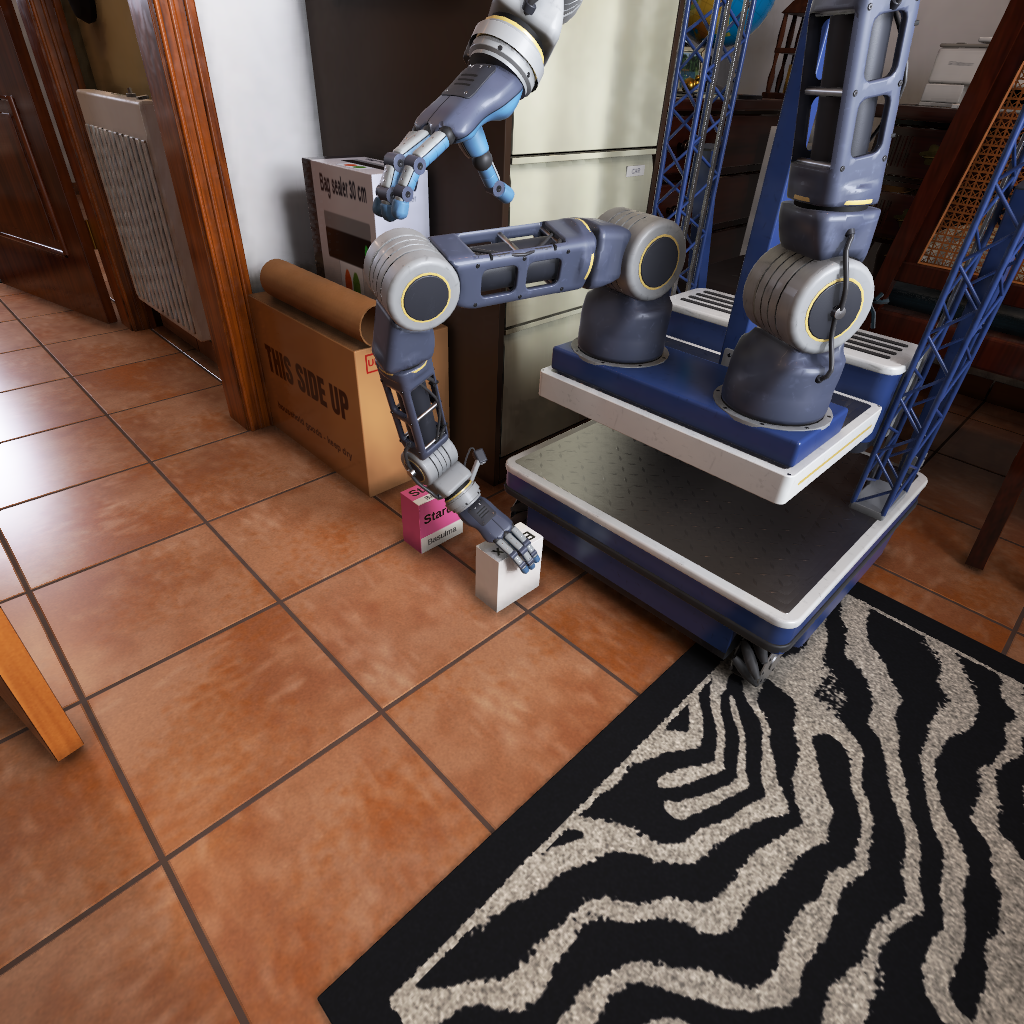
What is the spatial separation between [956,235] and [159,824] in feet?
5.320

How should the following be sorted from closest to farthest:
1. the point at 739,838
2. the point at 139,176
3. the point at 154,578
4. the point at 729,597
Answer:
1. the point at 739,838
2. the point at 729,597
3. the point at 154,578
4. the point at 139,176

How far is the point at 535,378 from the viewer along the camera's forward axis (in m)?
1.380

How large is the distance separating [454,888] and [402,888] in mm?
62

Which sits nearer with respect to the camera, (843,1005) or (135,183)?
(843,1005)

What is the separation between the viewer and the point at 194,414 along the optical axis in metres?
1.676

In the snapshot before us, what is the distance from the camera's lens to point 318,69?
1.323 m

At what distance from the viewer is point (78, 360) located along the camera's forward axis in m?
1.928

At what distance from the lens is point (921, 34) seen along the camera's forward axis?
1.757m

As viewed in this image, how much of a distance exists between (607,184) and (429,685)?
1.040 m

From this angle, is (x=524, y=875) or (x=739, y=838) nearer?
(x=524, y=875)

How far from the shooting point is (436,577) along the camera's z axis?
118.8cm

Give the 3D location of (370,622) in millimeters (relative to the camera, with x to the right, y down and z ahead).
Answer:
(-249, 194, 1085)

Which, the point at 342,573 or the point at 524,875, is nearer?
the point at 524,875

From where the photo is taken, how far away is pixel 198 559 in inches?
47.24

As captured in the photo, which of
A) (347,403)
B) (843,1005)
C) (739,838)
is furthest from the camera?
(347,403)

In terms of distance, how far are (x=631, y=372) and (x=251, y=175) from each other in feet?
3.291

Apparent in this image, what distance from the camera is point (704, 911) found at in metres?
0.728

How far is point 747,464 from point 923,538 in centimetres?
80.7

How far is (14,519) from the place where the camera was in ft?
4.183

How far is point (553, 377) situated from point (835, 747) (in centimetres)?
71.3

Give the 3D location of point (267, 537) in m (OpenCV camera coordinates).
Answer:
(-0.500, 0.052, 1.263)

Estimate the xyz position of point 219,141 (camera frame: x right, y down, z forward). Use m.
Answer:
(-0.600, -0.759, 1.266)
